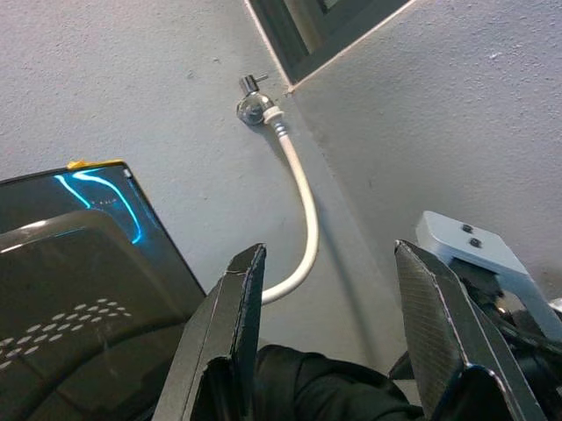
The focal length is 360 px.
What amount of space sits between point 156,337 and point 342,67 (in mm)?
487

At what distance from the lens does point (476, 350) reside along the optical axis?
6.8cm

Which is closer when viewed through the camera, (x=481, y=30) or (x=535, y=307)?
(x=535, y=307)

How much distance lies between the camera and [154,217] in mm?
407

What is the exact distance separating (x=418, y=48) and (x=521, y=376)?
50.5cm

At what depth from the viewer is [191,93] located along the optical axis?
0.58 meters

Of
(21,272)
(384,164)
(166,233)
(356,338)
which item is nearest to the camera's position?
(21,272)

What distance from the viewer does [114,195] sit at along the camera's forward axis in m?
0.39

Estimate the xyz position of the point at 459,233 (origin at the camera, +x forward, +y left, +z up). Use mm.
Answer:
(185, -91, -13)

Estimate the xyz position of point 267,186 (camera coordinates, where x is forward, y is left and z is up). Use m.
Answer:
(0.644, 0.032, 0.042)

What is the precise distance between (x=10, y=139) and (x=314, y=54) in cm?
47.7

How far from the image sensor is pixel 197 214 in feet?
1.87

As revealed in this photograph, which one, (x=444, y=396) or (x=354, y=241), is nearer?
(x=444, y=396)

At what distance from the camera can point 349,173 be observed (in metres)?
0.68

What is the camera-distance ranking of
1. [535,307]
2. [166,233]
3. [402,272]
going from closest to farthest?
1. [402,272]
2. [535,307]
3. [166,233]

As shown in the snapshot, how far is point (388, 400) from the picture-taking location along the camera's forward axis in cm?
27.1

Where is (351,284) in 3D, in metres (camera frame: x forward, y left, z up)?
(0.724, -0.135, -0.153)

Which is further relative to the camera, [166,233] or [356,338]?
[356,338]

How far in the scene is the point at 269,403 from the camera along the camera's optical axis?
0.32m

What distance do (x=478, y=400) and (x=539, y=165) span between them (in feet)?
1.52

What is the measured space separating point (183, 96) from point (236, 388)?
1.861 ft

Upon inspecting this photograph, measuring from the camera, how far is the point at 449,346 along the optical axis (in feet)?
0.23

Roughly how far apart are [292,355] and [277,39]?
1.875 feet
